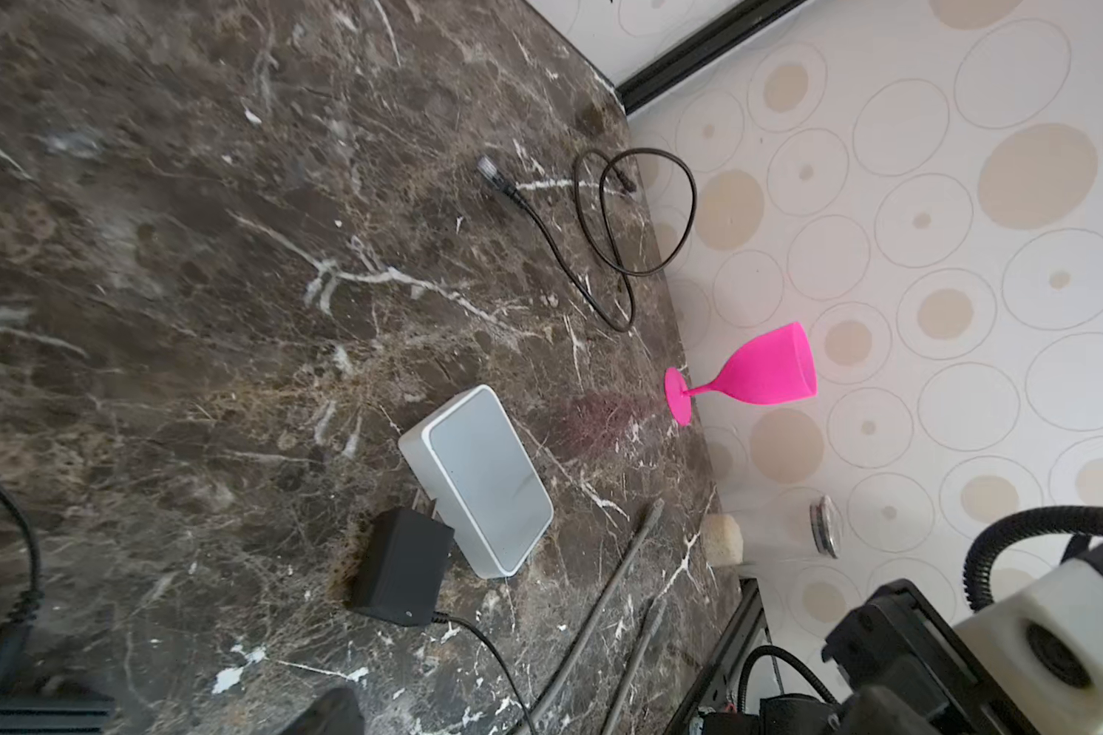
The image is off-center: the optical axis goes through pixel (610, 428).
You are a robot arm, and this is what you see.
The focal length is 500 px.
Q1. Along the camera axes (x forward, y right, z down), how far is the black power adapter from the camera in each direction? Give signed values in centimeters.
A1. (24.4, -10.1, 6.7)

